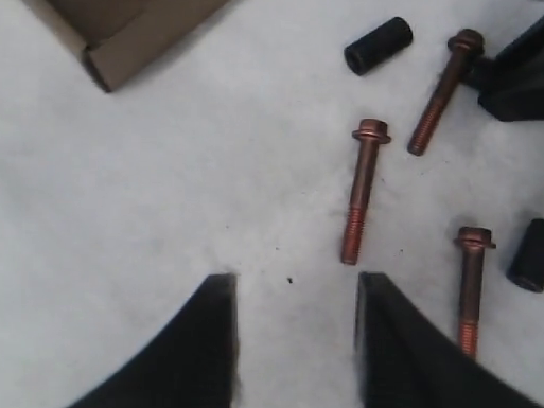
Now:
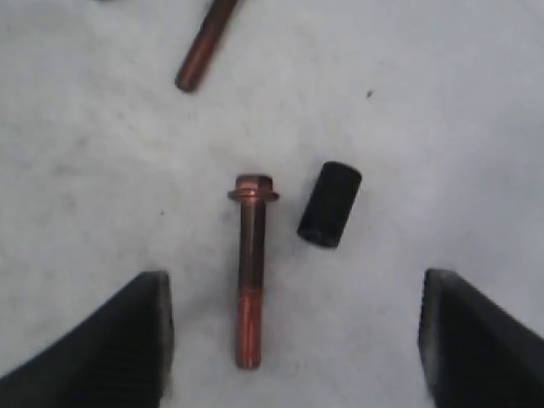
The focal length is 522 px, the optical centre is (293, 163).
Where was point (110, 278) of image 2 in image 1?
hidden
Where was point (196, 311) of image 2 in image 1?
hidden
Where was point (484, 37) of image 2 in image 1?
out of view
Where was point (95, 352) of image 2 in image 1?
on the gripper
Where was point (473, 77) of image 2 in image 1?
out of view
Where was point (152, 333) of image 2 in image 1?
on the gripper
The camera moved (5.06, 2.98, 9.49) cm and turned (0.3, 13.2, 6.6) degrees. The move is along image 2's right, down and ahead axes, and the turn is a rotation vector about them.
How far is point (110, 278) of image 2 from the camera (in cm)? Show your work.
In image 1: hidden, so can't triangulate
Depth ≈ 18.4 cm
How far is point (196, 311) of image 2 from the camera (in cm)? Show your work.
In image 1: hidden, so can't triangulate
Depth ≈ 19.0 cm
